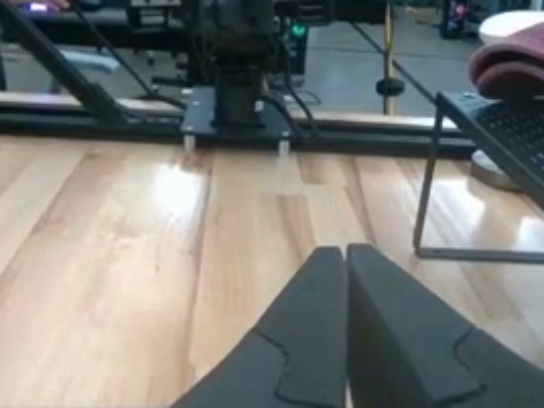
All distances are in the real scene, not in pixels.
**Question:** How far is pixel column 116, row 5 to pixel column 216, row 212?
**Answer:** 87.0 cm

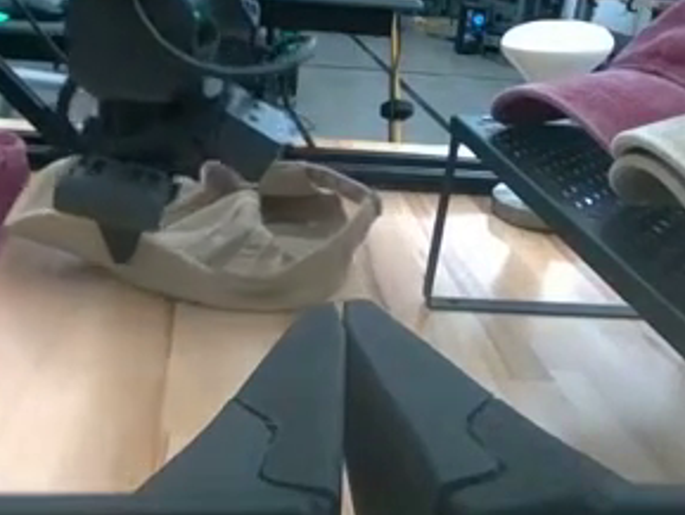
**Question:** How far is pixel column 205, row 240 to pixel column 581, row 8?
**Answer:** 450.7 cm

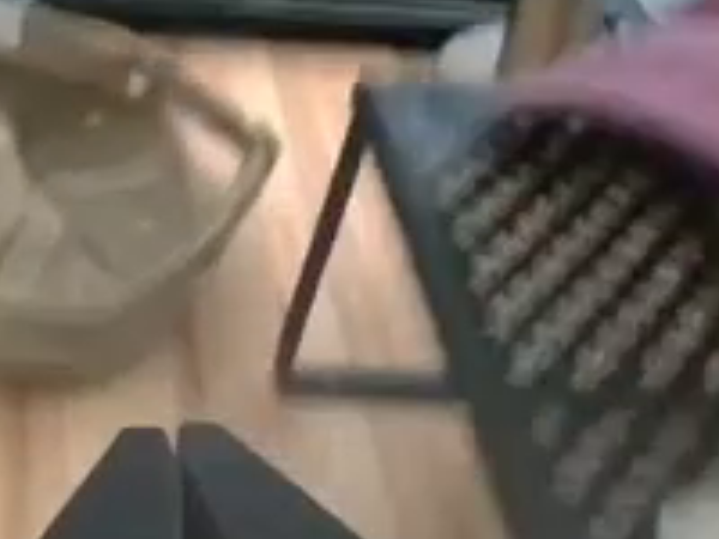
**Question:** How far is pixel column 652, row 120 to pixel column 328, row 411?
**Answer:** 20.5 cm

